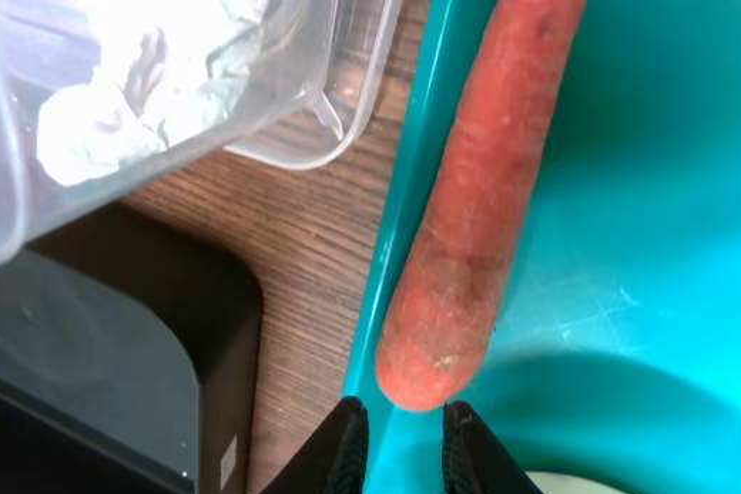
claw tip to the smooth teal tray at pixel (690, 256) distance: 79 mm
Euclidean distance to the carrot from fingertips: 46 mm
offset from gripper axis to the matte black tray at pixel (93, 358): left by 150 mm and down by 69 mm
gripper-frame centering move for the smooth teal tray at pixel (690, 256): right by 69 mm and up by 24 mm
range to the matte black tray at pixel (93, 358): 221 mm
